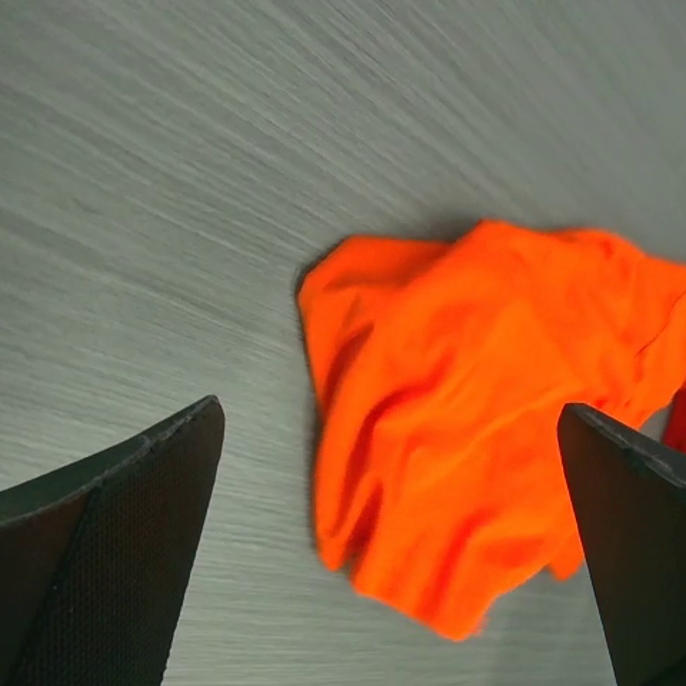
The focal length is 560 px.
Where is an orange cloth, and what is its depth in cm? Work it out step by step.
Position in the image: (453, 349)
Opposite edges: (352, 582), (549, 233)
Size in the image = sqrt((549 - 352)**2 + (582 - 233)**2) = 401 px
Physical size ~ 26.4 cm
Distance from the camera = focal length * physical size / size in the image = 560 * 26.4 / 401 = 36.9 cm
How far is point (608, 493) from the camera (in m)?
0.12
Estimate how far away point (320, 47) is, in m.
0.29
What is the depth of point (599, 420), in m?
0.12
